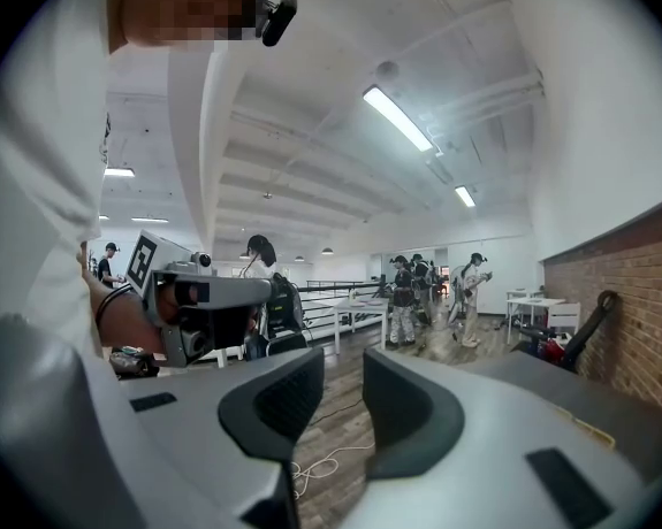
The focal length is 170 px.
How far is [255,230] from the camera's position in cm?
556.6

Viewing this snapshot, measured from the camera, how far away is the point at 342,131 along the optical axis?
2.311 meters

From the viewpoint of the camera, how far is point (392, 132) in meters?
2.227

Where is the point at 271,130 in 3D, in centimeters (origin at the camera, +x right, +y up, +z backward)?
(-93.9, 203.1, -219.4)

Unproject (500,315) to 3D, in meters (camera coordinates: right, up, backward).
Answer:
(4.434, -1.375, -3.279)

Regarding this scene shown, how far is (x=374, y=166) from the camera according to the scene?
3.189 metres

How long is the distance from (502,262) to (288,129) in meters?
5.627

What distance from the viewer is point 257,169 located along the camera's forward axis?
132.61 inches

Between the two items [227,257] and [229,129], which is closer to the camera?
[229,129]

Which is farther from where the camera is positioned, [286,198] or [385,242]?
[385,242]

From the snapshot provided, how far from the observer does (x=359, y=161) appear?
120.88 inches

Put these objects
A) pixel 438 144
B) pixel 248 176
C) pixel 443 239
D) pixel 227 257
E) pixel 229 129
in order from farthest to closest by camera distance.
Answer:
pixel 227 257, pixel 443 239, pixel 248 176, pixel 229 129, pixel 438 144

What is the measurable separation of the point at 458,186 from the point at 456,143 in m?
1.322

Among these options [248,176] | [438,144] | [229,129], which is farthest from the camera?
[248,176]

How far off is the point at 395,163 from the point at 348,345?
142.22 inches

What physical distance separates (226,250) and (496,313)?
8.363 metres

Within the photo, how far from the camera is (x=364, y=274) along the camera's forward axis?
494.7cm

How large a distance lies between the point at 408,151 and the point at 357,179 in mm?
1485

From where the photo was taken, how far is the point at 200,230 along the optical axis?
3097 mm

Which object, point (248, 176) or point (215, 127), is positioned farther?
point (248, 176)

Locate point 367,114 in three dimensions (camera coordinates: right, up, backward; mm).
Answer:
(478, 2094, -1922)

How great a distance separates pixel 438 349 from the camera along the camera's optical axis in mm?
2358

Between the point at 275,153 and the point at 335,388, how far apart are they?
3.871 metres
